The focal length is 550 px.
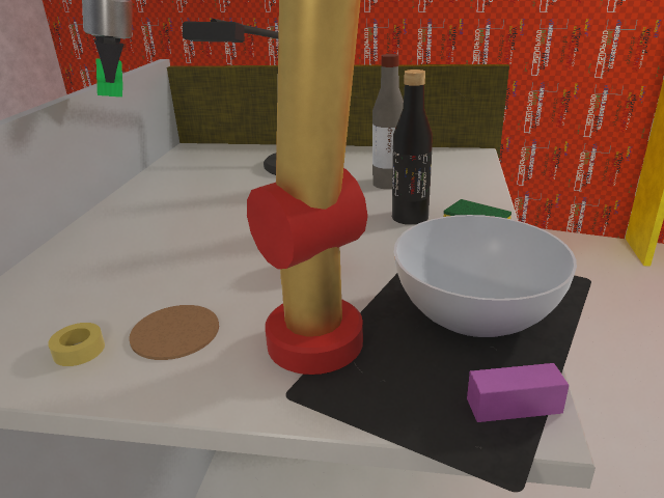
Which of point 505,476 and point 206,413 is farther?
point 206,413

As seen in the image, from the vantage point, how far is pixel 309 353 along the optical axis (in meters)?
0.545

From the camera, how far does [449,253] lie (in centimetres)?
69.9

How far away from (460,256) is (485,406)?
252 mm

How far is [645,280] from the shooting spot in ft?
7.770

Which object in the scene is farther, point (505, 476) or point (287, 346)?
point (287, 346)

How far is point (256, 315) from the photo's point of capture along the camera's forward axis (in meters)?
0.661

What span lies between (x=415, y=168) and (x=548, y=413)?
43.0 centimetres

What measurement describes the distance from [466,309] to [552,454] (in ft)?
0.487

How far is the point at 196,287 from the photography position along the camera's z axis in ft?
2.375

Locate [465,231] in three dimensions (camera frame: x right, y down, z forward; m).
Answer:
(0.171, -0.022, 0.698)

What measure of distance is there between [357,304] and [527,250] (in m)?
0.220

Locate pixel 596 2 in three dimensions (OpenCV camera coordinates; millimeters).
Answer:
(1130, -1054, 2314)

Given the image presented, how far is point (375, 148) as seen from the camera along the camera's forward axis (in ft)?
3.224

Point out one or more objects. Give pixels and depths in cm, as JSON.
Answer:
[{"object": "bottle", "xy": [386, 121], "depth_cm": 94.4}, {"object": "block", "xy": [517, 392], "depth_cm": 48.3}, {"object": "bowl", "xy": [483, 272], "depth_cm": 69.2}]

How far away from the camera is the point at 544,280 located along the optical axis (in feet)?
2.090

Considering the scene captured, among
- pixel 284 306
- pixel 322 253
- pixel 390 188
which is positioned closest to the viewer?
pixel 322 253

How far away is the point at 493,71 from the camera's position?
1.116 m
